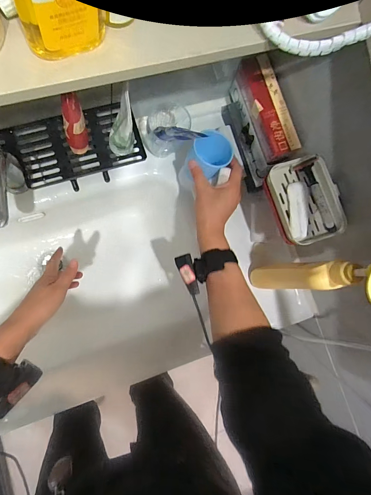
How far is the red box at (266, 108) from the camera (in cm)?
50.6
